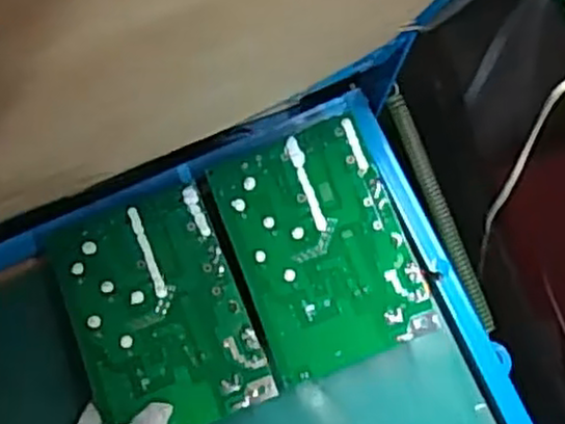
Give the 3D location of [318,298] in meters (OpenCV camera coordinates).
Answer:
(0.030, 0.072, 0.622)

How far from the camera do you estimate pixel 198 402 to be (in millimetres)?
587

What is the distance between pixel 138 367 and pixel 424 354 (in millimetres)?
255

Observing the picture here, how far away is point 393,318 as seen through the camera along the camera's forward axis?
0.617 metres

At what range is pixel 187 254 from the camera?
0.626m

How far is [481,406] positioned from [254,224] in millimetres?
258

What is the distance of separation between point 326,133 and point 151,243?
176mm

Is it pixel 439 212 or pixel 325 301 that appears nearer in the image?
pixel 325 301

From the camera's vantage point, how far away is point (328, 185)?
0.634 m

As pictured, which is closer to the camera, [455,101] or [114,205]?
[114,205]

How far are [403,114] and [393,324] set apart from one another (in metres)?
0.205

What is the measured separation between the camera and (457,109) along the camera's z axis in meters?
0.714

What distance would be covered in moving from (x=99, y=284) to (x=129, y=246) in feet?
0.132

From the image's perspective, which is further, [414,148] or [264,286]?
[414,148]

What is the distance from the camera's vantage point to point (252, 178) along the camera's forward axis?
639 mm

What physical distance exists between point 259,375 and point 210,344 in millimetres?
47

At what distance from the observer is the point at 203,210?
638mm

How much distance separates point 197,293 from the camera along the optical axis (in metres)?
0.616

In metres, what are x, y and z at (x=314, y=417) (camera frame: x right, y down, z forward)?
(0.028, 0.179, 0.651)

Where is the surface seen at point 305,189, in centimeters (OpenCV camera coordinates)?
(2.0, -1.9, 63.5)

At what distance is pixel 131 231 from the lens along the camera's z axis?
0.631 m
